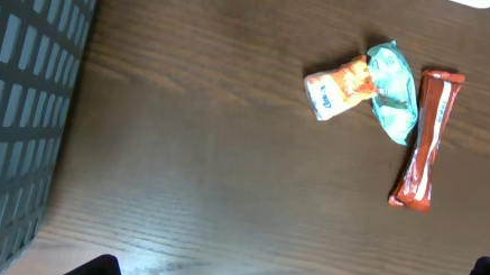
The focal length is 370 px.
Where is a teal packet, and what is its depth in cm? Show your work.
Location: (395, 99)
Endpoints: (387, 42), (398, 143)
Apparent size = √((398 − 387)² + (143 − 42)²) = 102 px
True size ≈ 11.4 cm
Depth = focal length × true size ÷ apparent size = 370 × 11.4 ÷ 102 = 41.4 cm
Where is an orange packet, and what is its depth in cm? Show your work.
Location: (442, 82)
Endpoints: (408, 207), (444, 72)
Apparent size = √((444 − 408)² + (207 − 72)²) = 140 px
True size ≈ 17.1 cm
Depth = focal length × true size ÷ apparent size = 370 × 17.1 ÷ 140 = 45.2 cm
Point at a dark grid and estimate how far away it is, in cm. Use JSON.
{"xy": [3, 76], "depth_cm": 20.2}
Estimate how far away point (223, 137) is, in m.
0.412
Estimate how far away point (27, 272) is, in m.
0.372
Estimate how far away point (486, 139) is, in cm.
48.7
